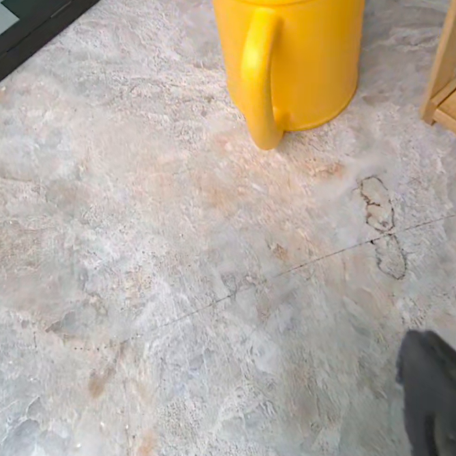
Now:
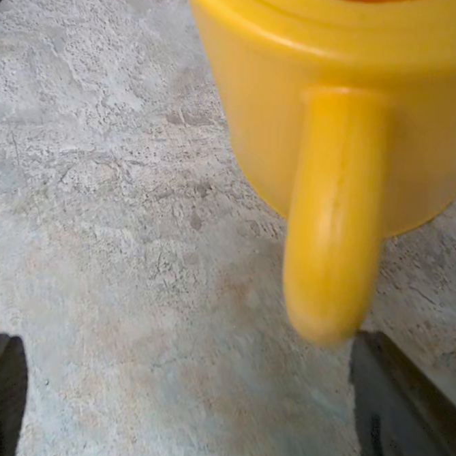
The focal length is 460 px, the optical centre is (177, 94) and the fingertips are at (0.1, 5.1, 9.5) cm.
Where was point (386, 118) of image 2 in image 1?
[276, 19]
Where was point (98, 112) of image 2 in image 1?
[154, 60]
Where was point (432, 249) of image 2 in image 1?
[324, 129]
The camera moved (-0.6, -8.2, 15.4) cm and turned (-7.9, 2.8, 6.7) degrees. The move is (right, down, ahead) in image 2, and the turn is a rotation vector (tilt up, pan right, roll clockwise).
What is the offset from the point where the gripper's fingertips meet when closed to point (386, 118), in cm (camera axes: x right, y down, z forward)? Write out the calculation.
In image 1: (276, 19)
Lens distortion: small, but non-square pixels can throw off triangulation
Depth by eye ≈ 8.4 cm
Right of the camera = (x - centre x) × depth / focal length = (386 - 177) × 8.4 / 460 = 3.8 cm
Down from the camera = (y - centre y) × depth / focal length = (118 - 94) × 8.4 / 460 = 0.4 cm
From the fingertips = (right, down, depth) - fingertips = (3.8, 0.4, 8.4) - (0.1, 5.1, 9.5) = (3.7, -4.7, -1.1) cm
Between the fingers? no
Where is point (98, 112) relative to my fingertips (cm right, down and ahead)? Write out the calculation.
In image 1: (154, 60)
Lens distortion: small
With the camera's turn undone = (154, 60) rotated by (7.9, -2.8, -6.7) degrees = (123, -1)
Disparity in y = -1 - 112 = -113 px
Pixels from centre = -1 - 94 = -95 px
Depth = (focal length × move down - pixels from centre × move ahead) / disparity = (460 × (-8.2) - (-95) × 15.4) / (-113) = (-3772 - (-1463)) / (-113) = -2309 / (-113) = 20.4 cm
Right of the camera = (x - centre x) × depth / focal length = (98 - 177) × 20.4 / 460 = -3.5 cm
Down from the camera = (y - centre y) × depth / focal length = (112 - 94) × 20.4 / 460 = 0.8 cm
From the fingertips = (right, down, depth) - fingertips = (-3.5, 0.8, 20.4) - (0.1, 5.1, 9.5) = (-3.6, -4.3, 10.9) cm
Between the fingers? no
